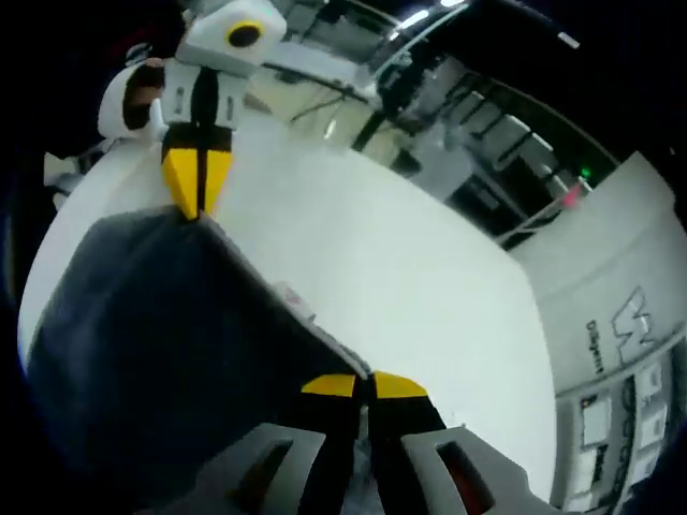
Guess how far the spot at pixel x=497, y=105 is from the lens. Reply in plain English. That's 121.5 inches.
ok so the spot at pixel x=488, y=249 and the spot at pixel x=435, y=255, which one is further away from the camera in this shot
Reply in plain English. That's the spot at pixel x=488, y=249.
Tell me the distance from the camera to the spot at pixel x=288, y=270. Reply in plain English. About 8.7 inches from the camera.
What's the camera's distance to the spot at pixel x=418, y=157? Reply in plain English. It's 86.9 inches away.
